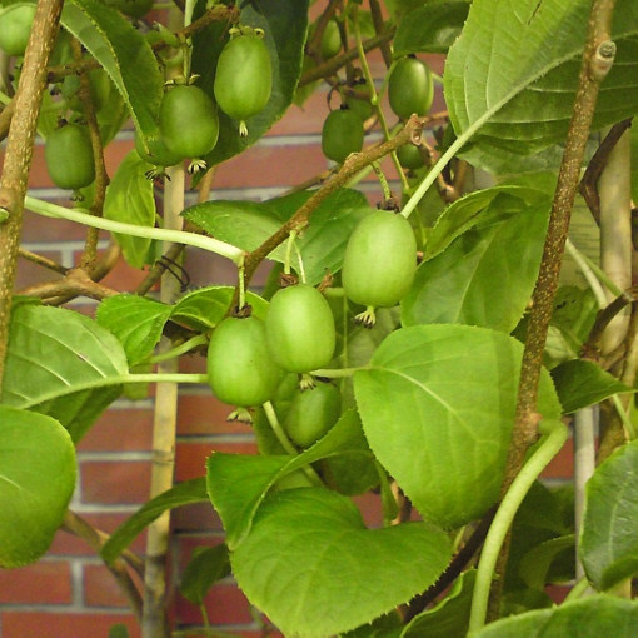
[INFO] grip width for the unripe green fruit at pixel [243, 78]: 2.0 centimeters
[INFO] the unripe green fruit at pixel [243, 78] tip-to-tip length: 3.4 centimeters
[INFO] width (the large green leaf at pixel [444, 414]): 6.6 centimeters
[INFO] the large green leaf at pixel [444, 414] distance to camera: 39.1 centimeters
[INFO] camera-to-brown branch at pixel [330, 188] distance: 38.2 centimeters
